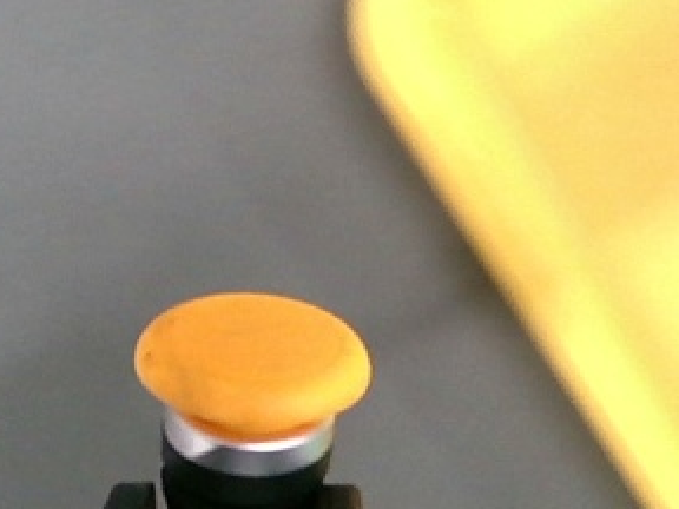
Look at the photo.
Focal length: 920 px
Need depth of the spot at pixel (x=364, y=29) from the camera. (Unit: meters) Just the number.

0.239

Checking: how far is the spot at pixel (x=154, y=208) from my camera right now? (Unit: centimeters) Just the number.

28.7

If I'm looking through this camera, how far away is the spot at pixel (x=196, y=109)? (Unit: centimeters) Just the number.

27.6

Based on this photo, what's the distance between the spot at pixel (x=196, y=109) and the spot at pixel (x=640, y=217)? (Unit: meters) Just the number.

0.147

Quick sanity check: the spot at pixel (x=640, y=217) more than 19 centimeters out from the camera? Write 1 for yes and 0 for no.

1

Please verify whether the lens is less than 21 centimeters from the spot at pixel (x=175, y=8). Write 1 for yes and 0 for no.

0

